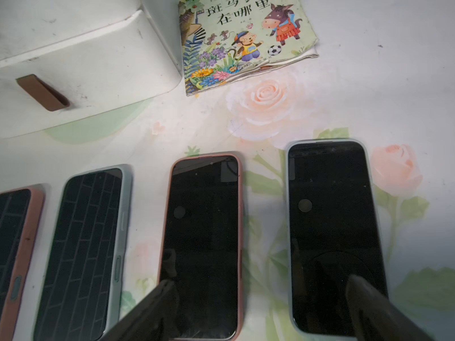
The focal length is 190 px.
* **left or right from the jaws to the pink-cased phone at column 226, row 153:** left
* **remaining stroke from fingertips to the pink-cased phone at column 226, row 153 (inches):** 4.9
